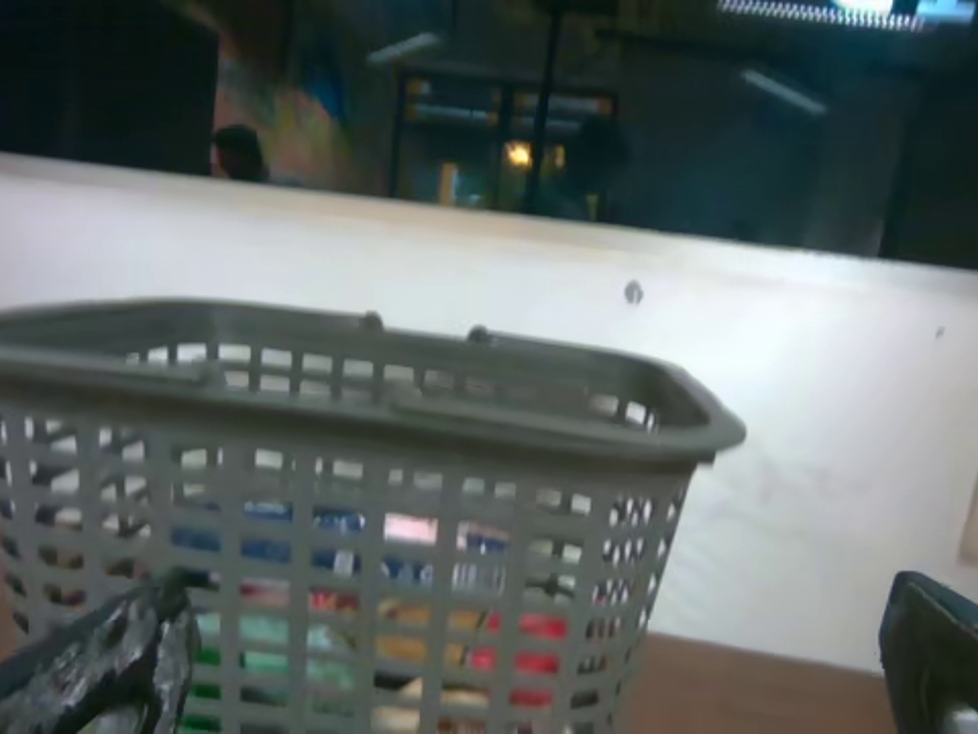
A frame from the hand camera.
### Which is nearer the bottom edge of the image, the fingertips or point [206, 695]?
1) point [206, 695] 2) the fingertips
1)

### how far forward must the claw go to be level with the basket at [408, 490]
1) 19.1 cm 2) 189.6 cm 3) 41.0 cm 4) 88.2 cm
1)

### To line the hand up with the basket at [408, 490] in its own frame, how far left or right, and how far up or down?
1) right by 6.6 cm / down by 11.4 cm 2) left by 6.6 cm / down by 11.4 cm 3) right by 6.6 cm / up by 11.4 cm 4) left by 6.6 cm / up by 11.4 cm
2)

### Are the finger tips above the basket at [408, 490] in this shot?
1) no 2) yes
1)

